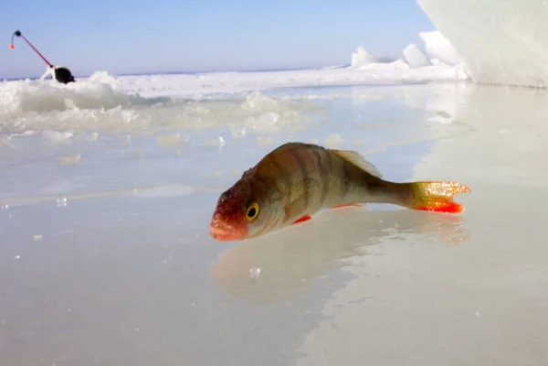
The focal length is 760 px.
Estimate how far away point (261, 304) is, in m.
1.237
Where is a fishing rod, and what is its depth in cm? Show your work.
Pixel: (29, 44)
Edge pixels: (12, 35), (52, 65)
Apparent span = √((52 − 12)² + (65 − 35)²) = 50 px
Real span ≈ 24.0 cm
Distance = focal length × real span / apparent span = 760 × 24.0 / 50 = 364.8 cm
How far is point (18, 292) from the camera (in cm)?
127.1
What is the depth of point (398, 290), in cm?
125.2
